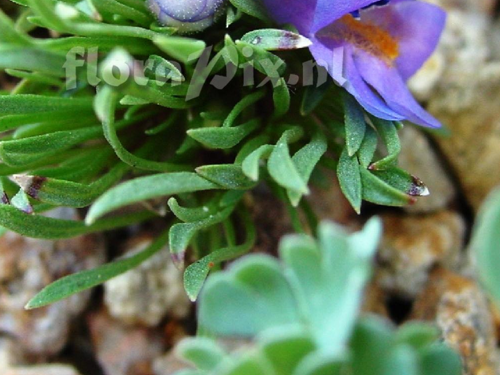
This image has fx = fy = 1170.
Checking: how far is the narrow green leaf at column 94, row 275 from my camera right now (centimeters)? 12.1 cm.
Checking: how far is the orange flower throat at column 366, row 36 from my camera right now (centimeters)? 12.4 cm.
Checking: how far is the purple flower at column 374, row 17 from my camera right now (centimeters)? 12.5 cm.
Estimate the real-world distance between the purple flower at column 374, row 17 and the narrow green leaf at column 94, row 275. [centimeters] 4.0 cm.
